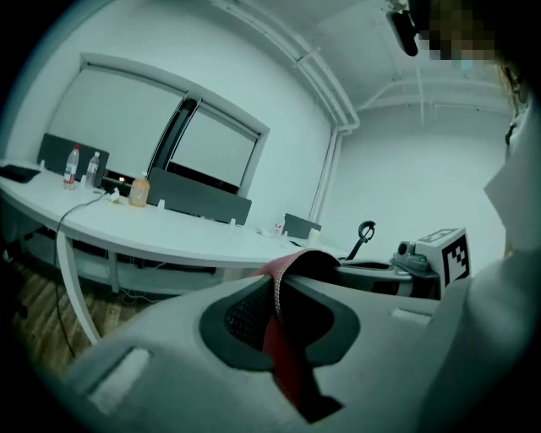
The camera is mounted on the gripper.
Input: I wonder if the spot at pixel (248, 200) is further away from the camera than the spot at pixel (343, 165). Write 1 for yes and 0 for no.
Output: 0
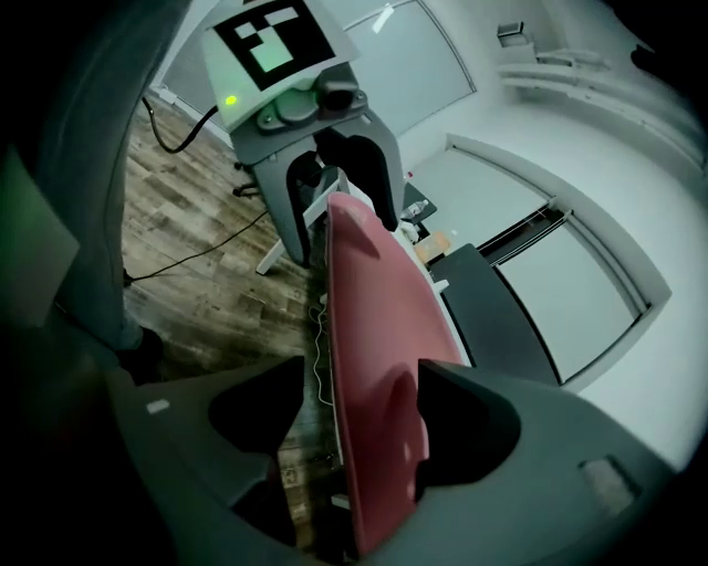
Input: I wonder if the spot at pixel (336, 202) is further away from the camera than the spot at pixel (382, 127). Write 1 for yes and 0 for no.
Output: 1
